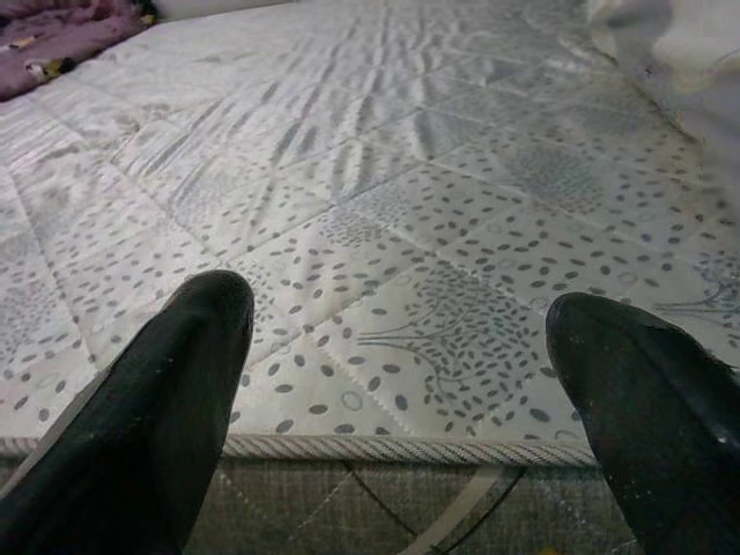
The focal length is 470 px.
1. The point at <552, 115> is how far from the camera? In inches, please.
18.3
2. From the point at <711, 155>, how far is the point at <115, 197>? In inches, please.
20.4
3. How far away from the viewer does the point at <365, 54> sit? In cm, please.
73.4
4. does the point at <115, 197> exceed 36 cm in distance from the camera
Yes.
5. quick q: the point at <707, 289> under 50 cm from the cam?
Yes.
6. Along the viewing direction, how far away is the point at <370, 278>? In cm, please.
29.5
